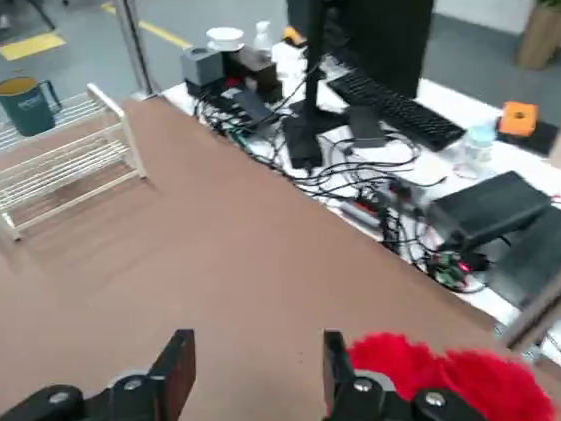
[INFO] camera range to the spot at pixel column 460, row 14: 324.1 cm
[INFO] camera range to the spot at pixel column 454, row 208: 80.6 cm
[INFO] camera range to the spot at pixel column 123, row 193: 92.2 cm
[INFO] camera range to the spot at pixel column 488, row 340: 64.4 cm
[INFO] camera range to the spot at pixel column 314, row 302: 71.1 cm
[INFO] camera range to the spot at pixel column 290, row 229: 83.9 cm
